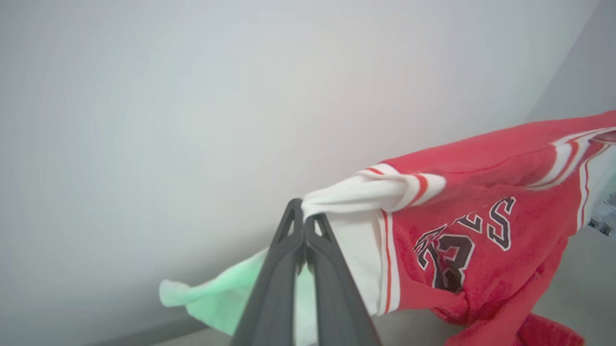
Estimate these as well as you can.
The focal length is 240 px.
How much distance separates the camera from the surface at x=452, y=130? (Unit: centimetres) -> 35.6
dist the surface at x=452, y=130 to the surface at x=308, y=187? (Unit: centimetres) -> 23.8
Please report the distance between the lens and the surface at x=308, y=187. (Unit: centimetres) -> 32.4
